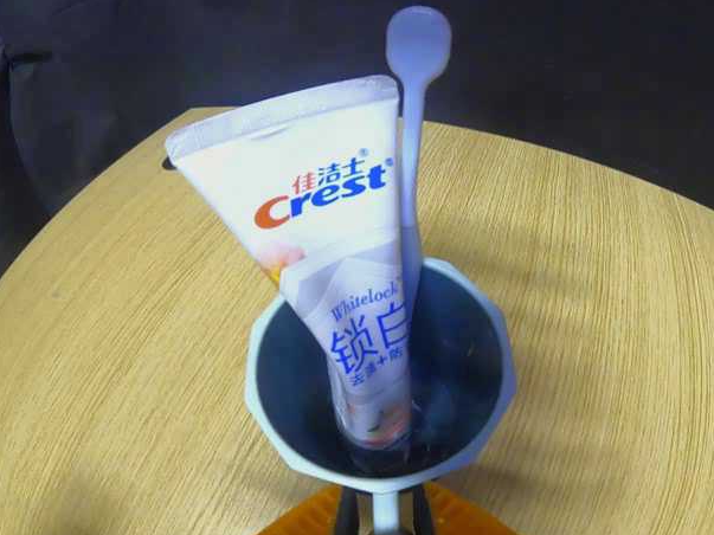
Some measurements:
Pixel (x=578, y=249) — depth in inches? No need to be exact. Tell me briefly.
11 inches or so.
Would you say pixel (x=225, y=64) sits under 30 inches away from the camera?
yes
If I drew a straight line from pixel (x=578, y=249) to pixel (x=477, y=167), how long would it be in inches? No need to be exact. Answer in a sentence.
It's about 5 inches.
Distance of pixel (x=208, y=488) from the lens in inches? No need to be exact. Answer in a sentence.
It's 7 inches away.
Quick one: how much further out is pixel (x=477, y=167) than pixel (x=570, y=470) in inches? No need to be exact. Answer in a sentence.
That's about 7 inches.
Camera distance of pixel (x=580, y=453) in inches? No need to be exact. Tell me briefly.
7 inches or so.
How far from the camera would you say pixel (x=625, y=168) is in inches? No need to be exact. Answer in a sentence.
Its depth is about 13 inches.
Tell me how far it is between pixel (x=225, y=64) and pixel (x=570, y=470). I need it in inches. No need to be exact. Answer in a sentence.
It's about 21 inches.
